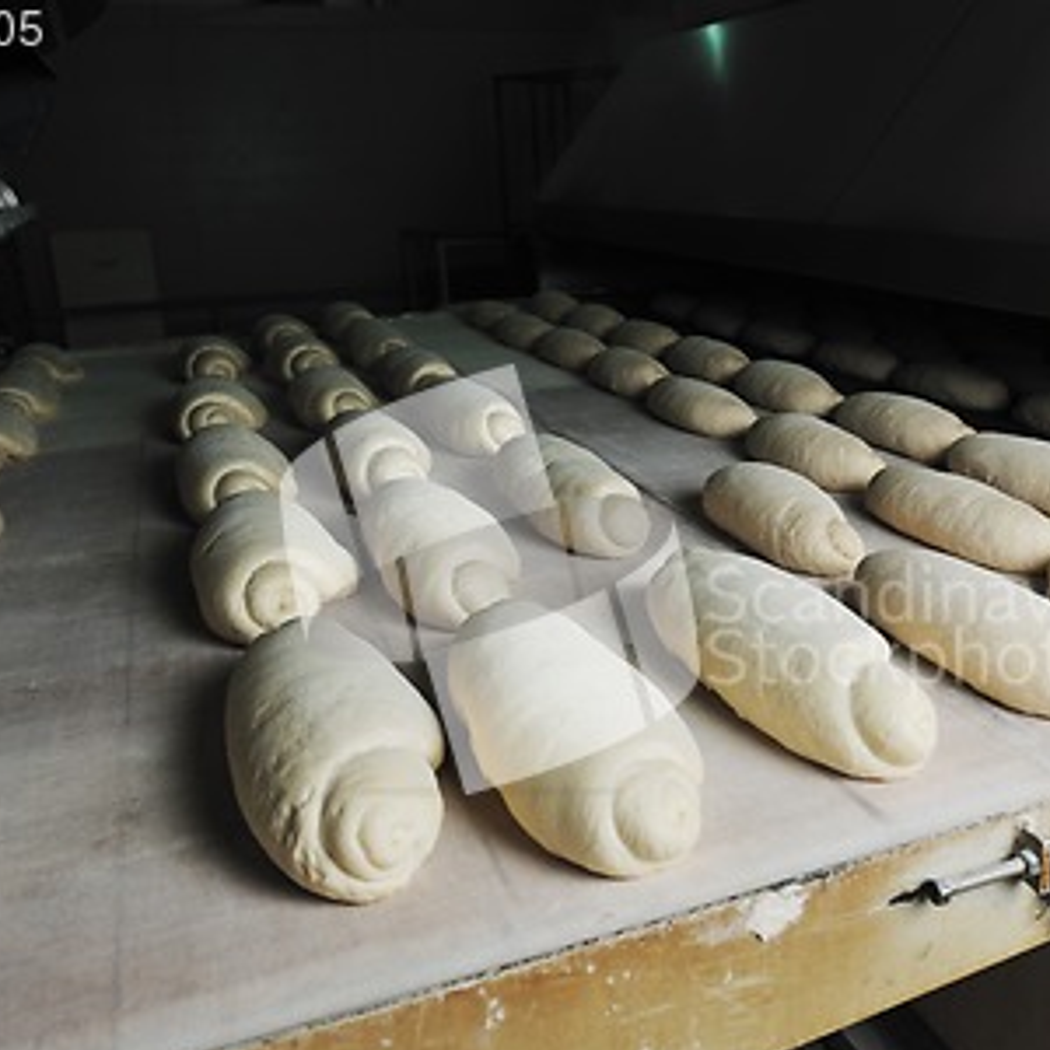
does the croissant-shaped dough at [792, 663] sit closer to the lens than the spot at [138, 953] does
no
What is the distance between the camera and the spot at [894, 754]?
86.4 cm
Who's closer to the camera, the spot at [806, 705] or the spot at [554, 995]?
the spot at [554, 995]
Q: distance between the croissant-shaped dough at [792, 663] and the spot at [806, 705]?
3.4 cm
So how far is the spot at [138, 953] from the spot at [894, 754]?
43.9 cm
